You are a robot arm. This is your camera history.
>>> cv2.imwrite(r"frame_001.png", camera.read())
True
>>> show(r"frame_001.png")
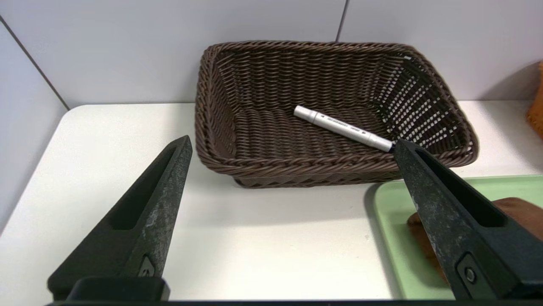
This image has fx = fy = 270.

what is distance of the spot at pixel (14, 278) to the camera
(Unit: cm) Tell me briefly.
Roughly 27.2 cm.
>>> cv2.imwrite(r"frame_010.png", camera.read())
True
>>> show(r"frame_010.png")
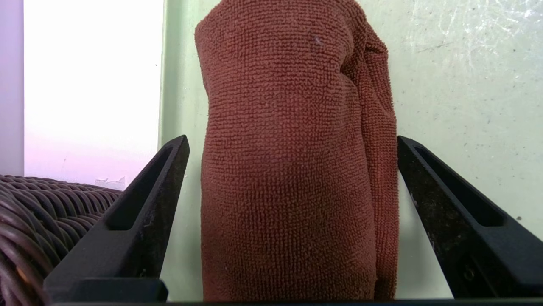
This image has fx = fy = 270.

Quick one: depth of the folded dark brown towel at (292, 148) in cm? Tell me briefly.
Depth: 8.0 cm.
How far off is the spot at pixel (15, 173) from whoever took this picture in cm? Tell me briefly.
Roughly 23.8 cm.
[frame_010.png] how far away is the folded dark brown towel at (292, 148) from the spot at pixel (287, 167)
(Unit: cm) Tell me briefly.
About 0.6 cm apart.
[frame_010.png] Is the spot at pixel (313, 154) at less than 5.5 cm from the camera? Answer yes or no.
No.
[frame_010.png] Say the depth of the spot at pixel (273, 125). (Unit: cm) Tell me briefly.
Roughly 8.0 cm from the viewpoint.
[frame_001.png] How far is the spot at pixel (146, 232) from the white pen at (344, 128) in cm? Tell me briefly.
Somewhere around 34.2 cm.
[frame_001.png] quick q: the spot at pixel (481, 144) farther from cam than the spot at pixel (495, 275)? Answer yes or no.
Yes.
